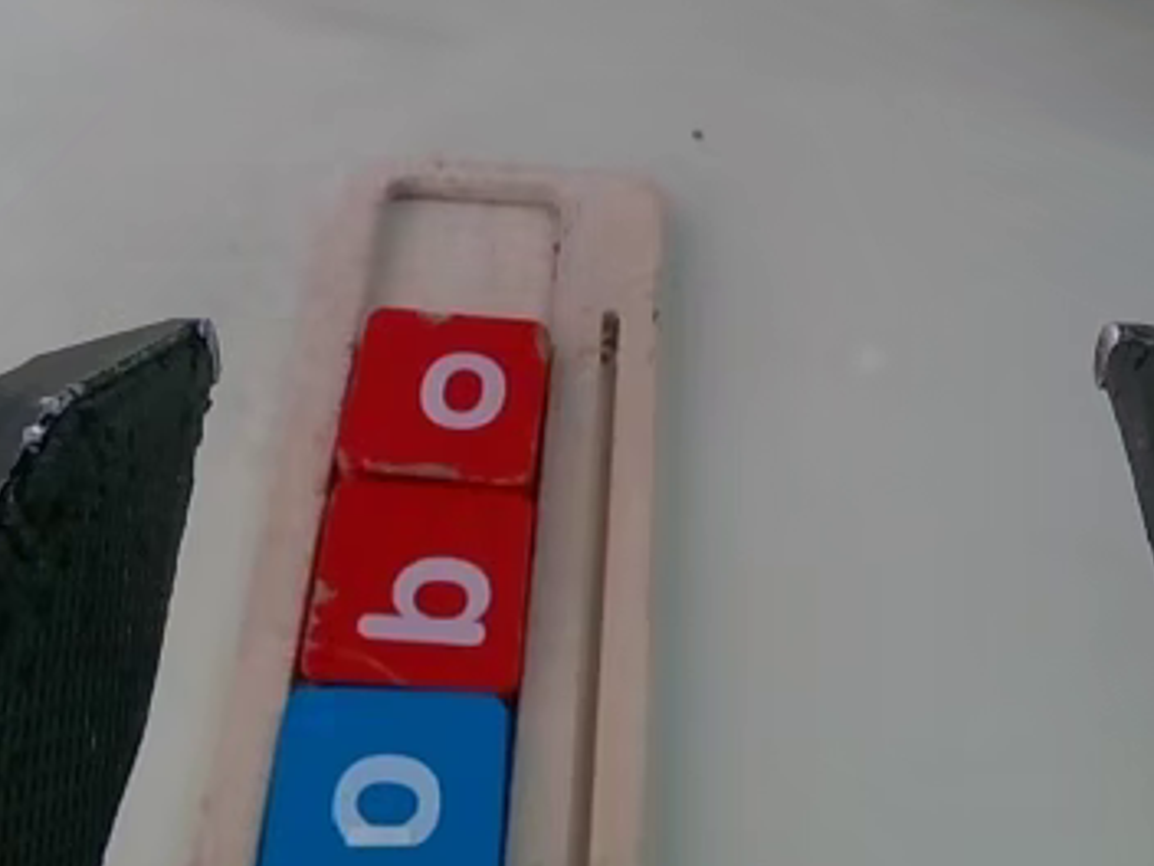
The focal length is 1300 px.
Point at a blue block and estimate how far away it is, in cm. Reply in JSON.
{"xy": [388, 792], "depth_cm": 17.3}
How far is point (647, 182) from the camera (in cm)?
24.4
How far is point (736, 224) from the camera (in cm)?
24.2
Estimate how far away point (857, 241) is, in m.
0.241
